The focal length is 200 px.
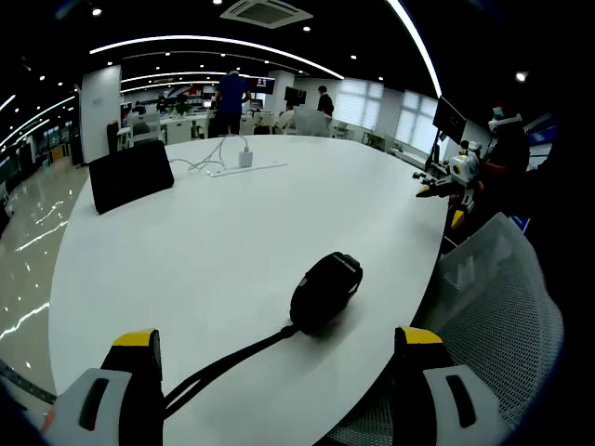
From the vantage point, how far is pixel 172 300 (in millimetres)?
213

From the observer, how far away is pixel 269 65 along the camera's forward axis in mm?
4665

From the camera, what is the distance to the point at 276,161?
73.0 centimetres

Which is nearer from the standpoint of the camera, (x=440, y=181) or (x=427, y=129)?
(x=440, y=181)

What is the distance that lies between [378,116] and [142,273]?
6232mm

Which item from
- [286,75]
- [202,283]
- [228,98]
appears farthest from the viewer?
[286,75]

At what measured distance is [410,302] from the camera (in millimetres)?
261

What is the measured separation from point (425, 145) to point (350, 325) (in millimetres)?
5739

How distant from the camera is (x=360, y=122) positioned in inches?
197.66

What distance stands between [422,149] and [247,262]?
226.35 inches

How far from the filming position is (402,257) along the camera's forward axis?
1.159ft

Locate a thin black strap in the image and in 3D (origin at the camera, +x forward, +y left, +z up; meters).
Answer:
(231, 362), at (0.169, 0.057, -0.131)

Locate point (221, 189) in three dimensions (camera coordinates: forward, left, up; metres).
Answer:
(0.474, 0.166, 0.116)

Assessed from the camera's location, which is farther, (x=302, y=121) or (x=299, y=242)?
(x=302, y=121)

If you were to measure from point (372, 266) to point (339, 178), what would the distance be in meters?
0.432

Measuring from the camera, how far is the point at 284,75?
4794 mm

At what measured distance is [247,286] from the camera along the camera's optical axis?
0.833 feet

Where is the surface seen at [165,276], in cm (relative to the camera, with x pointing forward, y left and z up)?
(23.9, 17.2, -5.8)
